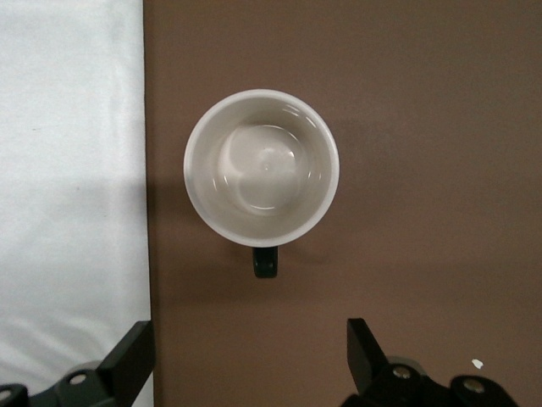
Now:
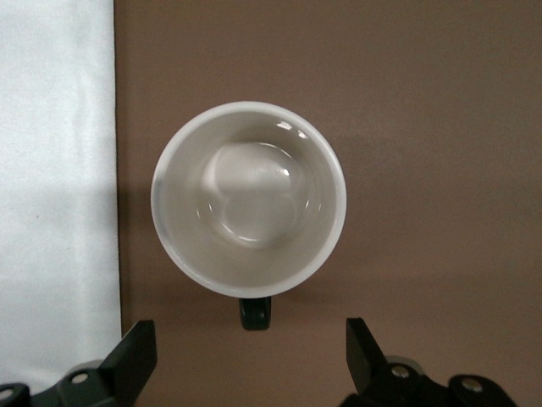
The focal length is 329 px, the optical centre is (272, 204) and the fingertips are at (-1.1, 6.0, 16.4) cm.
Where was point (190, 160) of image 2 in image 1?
[210, 141]
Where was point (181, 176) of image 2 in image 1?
[203, 155]
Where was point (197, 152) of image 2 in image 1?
[216, 134]
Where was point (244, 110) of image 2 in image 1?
[255, 97]
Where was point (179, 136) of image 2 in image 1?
[203, 121]
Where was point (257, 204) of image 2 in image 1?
[265, 178]
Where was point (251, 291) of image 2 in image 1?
[262, 242]
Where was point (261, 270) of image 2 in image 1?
[269, 229]
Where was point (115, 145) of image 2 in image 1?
[145, 127]
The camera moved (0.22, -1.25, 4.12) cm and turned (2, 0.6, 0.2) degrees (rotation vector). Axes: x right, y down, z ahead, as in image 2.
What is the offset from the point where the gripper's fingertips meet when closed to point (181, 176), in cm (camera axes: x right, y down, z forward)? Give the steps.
Match in image 1: (203, 155)
Lens distortion: small
Corrected for the turn = (203, 155) rotated by (-2, -0.6, -0.2) degrees = (200, 167)
Disparity in x = 200 - 181 = 19 px
Pixels from centre = 200 - 272 = -72 px
Depth = (focal length * move right - pixels from centre * move ahead) / disparity = (329 * 0.22 - (-72) * 4.12) / 19 = (72.38 - (-296.64)) / 19 = 369.02 / 19 = 19.4 cm
Right of the camera = (x - centre x) * depth / focal length = (181 - 272) * 19.4 / 329 = -5.4 cm
Down from the camera = (y - centre y) * depth / focal length = (176 - 204) * 19.4 / 329 = -1.7 cm
From the fingertips = (right, down, depth) - fingertips = (-5.4, -1.7, 19.4) - (-1.1, 6.0, 16.4) = (-4.3, -7.7, 3.0) cm
Between the fingers? no
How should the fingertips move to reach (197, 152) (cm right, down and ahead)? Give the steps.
Match in image 1: (216, 134)
Lens distortion: small
Corrected for the turn = (216, 134) rotated by (-2, -0.6, -0.2) degrees = (213, 146)
Disparity in x = 213 - 197 = 16 px
Pixels from centre = 213 - 272 = -59 px
Depth = (focal length * move right - pixels from centre * move ahead) / disparity = (329 * 0.22 - (-59) * 4.12) / 16 = (72.38 - (-243.08)) / 16 = 315.46 / 16 = 19.7 cm
Right of the camera = (x - centre x) * depth / focal length = (197 - 272) * 19.7 / 329 = -4.5 cm
Down from the camera = (y - centre y) * depth / focal length = (152 - 204) * 19.7 / 329 = -3.1 cm
From the fingertips = (right, down, depth) - fingertips = (-4.5, -3.1, 19.7) - (-1.1, 6.0, 16.4) = (-3.4, -9.1, 3.3) cm
Between the fingers? no
